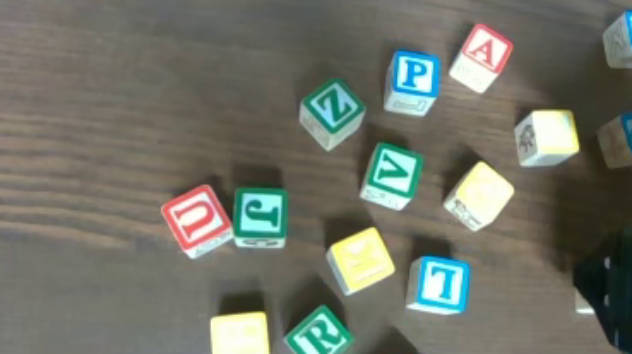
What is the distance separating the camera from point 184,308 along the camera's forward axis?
0.340 metres

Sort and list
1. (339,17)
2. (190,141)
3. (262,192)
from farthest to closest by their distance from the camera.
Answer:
(339,17) → (190,141) → (262,192)

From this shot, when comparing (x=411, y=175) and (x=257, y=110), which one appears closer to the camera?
(x=411, y=175)

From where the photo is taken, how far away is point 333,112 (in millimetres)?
352

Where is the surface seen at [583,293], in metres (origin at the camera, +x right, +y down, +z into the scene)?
(0.168, 0.073, 0.330)

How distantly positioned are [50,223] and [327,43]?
212 mm

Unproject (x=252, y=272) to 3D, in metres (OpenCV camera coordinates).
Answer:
(-0.039, 0.060, 0.350)

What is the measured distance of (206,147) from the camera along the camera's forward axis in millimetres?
371

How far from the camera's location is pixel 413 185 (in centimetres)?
34.1

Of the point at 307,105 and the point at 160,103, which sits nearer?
the point at 307,105

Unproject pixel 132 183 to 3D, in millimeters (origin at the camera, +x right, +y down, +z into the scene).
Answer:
(-112, 5, 361)

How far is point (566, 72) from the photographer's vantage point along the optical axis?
16.07 inches

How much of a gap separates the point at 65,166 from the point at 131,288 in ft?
0.282

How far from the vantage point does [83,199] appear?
14.01 inches

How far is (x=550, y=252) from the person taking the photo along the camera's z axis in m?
0.367

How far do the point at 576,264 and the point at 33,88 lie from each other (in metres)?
0.374

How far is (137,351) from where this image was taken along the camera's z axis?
1.088 feet

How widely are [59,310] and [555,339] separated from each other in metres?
0.310

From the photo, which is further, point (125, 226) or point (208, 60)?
point (208, 60)

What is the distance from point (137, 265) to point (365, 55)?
0.206m

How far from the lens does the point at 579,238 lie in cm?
37.1

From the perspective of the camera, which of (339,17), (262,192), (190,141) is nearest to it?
(262,192)

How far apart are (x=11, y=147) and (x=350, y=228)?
21.3 centimetres
